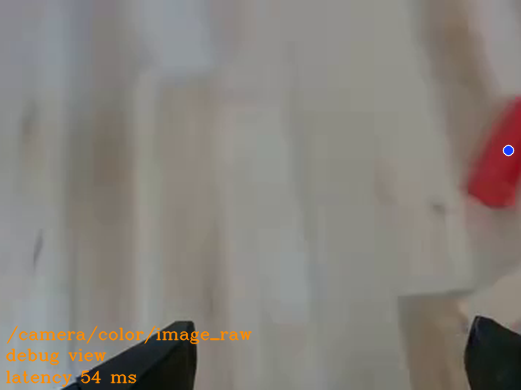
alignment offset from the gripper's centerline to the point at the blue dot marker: 11.1 centimeters right, then 2.5 centimeters up
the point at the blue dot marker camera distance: 25.7 centimeters
